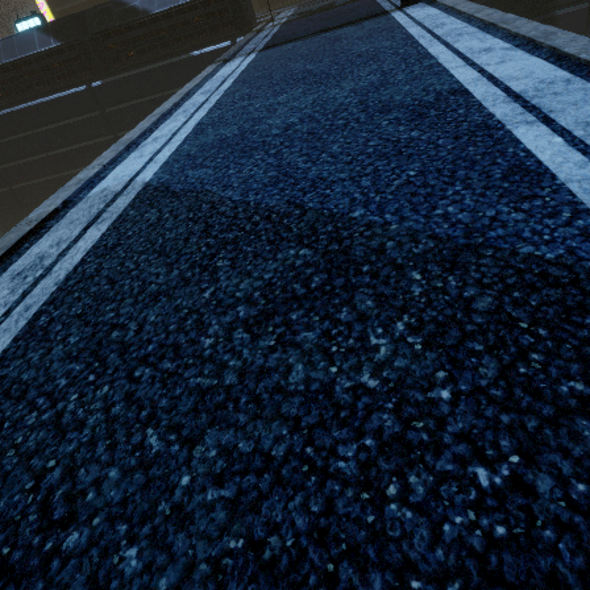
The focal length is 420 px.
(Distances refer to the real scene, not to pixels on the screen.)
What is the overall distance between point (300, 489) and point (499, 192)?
1691 millimetres

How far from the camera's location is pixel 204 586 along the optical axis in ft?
3.21

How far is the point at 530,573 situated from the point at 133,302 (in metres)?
1.94

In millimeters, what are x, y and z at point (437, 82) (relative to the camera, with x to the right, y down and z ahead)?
(1288, -1897, 3837)

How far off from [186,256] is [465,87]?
8.94 feet

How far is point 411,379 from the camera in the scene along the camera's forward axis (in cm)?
129

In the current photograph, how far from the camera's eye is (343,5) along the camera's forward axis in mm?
12821

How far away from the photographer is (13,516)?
130 cm

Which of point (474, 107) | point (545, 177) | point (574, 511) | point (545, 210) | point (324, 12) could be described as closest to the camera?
point (574, 511)

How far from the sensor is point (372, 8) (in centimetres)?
1015

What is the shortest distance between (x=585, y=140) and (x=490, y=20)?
408 cm

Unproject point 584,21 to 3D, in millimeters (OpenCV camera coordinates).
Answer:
(9784, -9192, 14382)

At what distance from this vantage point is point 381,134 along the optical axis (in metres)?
3.14

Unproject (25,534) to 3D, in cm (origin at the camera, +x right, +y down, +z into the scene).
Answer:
(-79, 71, 124)

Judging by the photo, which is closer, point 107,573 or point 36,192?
point 107,573

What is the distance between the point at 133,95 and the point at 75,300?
1737 centimetres

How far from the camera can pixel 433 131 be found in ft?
9.59

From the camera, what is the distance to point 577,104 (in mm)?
2622

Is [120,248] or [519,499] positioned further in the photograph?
[120,248]

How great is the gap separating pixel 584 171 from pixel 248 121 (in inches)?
134

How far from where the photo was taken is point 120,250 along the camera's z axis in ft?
8.97

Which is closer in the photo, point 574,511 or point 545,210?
point 574,511

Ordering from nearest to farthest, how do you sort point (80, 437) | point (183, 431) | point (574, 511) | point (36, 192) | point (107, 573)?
point (574, 511) < point (107, 573) < point (183, 431) < point (80, 437) < point (36, 192)
